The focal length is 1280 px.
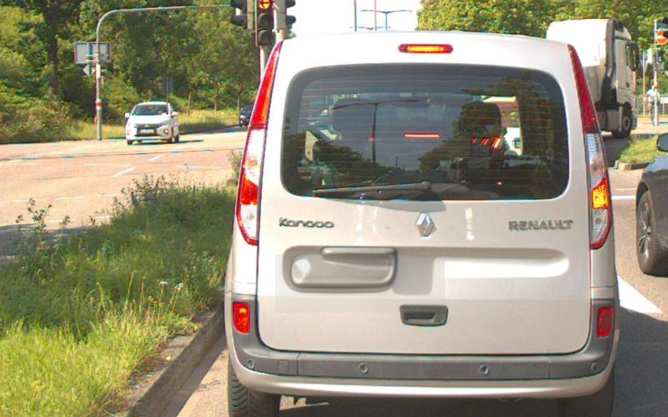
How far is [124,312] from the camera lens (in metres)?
7.77

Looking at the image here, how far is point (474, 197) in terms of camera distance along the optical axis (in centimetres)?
534

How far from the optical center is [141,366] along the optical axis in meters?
6.48

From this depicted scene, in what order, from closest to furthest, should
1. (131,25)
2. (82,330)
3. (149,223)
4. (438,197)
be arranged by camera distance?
(438,197)
(82,330)
(149,223)
(131,25)

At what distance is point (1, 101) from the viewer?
54119 millimetres

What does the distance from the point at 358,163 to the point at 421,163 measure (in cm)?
109

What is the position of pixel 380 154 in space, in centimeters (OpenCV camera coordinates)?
(29, -31, 776)

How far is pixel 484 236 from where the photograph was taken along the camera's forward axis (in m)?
5.33

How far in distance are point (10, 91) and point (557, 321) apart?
55435 mm

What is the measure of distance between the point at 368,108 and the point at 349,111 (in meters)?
0.11

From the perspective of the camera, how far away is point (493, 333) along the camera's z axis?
5345 millimetres

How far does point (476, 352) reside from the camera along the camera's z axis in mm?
5329

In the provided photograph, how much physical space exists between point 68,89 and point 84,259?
6955 centimetres

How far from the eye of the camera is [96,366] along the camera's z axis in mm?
5934

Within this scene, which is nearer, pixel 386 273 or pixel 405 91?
pixel 386 273

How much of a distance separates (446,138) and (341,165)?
0.64 metres

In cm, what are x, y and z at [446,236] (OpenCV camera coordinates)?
(47, 11, 535)

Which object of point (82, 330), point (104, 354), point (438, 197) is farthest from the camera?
point (82, 330)

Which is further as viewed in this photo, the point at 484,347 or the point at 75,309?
the point at 75,309

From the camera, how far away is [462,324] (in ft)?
17.4

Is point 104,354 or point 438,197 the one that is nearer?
point 438,197

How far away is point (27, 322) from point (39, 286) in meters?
1.37

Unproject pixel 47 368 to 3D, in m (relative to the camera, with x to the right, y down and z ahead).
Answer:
(-1.29, 0.68, 5.90)
